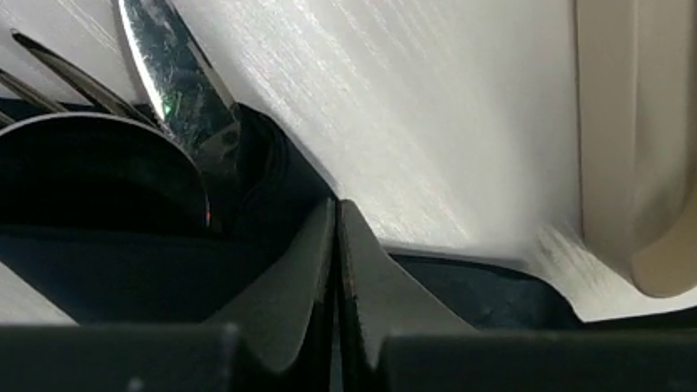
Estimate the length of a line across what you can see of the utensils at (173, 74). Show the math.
Actual size ≈ 1.4 cm
Edge pixels: (146, 92), (205, 54)
Size in pixels = √((205 - 146)² + (92 - 54)²) = 70 px
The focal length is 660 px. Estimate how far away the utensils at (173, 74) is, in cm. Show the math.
Distance from the camera = focal length × actual size / size in pixels = 660 × 1.4 / 70 = 13.2 cm
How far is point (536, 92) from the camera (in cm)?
16.9
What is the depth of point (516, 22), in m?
0.158
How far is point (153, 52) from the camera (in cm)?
12.3
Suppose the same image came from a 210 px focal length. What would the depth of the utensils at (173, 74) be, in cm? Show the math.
Distance from the camera = focal length × actual size / size in pixels = 210 × 1.4 / 70 = 4.2 cm
